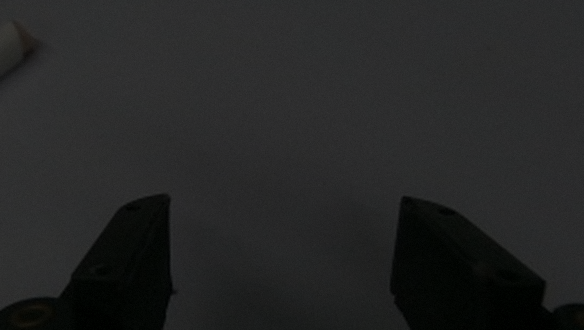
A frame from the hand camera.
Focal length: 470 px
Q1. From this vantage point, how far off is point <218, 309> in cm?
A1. 12.1 cm

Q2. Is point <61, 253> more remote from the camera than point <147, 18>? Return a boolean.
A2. false

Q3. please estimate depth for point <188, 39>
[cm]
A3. 16.5 cm

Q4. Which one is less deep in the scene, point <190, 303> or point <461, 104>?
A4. point <190, 303>

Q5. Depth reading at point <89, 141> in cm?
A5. 14.4 cm

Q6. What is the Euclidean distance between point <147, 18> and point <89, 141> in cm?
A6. 5.4 cm

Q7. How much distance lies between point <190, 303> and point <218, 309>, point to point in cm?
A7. 0.8 cm

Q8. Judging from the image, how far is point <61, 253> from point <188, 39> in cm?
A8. 8.5 cm

